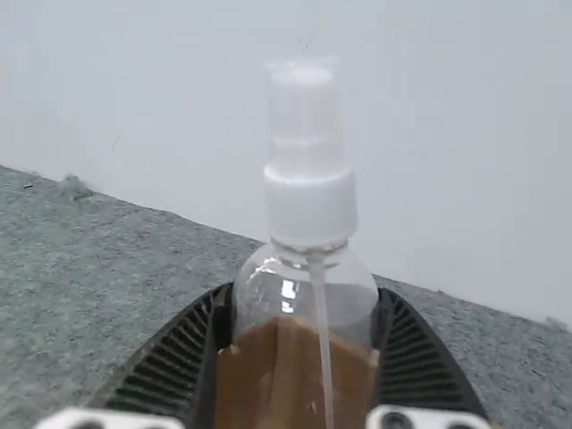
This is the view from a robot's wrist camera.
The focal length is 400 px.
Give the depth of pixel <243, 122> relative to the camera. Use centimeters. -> 34.6 cm
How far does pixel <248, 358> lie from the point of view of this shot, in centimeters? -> 11.5 cm
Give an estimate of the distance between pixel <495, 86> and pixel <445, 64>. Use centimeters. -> 3.5 cm
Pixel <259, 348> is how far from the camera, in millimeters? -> 113 mm
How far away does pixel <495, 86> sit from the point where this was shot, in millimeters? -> 265 mm
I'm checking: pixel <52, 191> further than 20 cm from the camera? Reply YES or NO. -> YES
